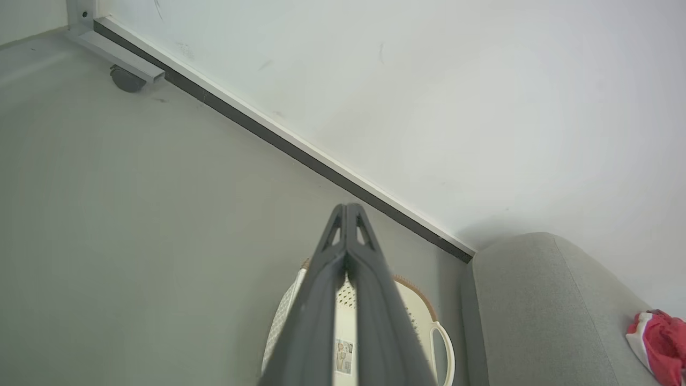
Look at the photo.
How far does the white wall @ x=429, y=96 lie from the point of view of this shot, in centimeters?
57.9 centimeters
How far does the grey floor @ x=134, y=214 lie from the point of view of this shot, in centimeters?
45.0 centimeters
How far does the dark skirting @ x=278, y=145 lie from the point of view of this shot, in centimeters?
72.1 centimeters
